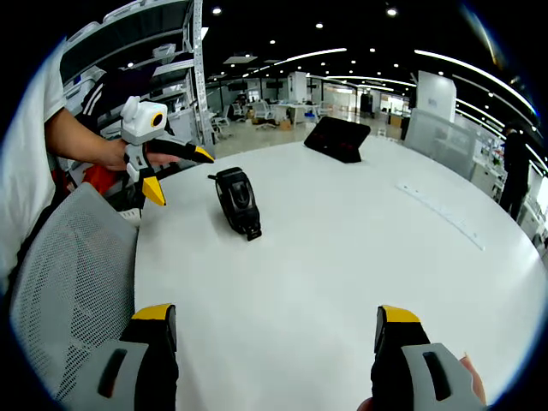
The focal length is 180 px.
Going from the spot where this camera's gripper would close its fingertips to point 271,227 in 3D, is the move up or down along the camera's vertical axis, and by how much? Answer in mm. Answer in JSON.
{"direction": "up", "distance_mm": 48}

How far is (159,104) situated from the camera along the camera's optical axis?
0.207 meters

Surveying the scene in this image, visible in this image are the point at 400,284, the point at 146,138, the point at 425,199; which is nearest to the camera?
the point at 400,284

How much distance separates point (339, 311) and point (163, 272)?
232 mm

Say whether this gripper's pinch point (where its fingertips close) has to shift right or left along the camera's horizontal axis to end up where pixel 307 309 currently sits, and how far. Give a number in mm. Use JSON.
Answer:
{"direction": "right", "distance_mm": 29}

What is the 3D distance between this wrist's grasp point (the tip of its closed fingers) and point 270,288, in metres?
0.073

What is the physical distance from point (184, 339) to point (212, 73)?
636.7 cm

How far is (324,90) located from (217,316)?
6.359m

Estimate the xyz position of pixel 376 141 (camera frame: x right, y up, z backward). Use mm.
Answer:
(470, 360, -706)

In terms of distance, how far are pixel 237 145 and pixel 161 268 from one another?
3225 mm

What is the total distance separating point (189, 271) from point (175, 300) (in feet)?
0.154

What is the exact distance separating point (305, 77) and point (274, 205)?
6107mm

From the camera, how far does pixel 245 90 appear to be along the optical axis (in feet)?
15.456

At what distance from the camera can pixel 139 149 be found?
0.714 ft

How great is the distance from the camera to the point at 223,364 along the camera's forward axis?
0.124 meters

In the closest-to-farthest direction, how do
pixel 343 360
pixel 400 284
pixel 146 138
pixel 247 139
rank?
1. pixel 343 360
2. pixel 400 284
3. pixel 146 138
4. pixel 247 139

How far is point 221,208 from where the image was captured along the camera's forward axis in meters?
0.328

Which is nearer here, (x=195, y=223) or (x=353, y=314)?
(x=353, y=314)

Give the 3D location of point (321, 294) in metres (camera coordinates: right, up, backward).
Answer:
(0.050, -0.085, -0.183)

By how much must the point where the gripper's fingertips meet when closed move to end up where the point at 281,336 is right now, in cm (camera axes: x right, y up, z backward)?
(0.1, -5.3, -2.3)

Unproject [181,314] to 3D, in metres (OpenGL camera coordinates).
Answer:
(-0.107, -0.109, -0.164)

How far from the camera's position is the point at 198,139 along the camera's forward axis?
1.069 meters

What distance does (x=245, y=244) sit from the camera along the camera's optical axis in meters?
0.253

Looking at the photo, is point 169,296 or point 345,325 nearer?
point 345,325

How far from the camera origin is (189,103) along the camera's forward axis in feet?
3.669

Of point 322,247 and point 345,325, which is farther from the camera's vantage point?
point 322,247

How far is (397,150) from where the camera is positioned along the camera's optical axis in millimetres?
620
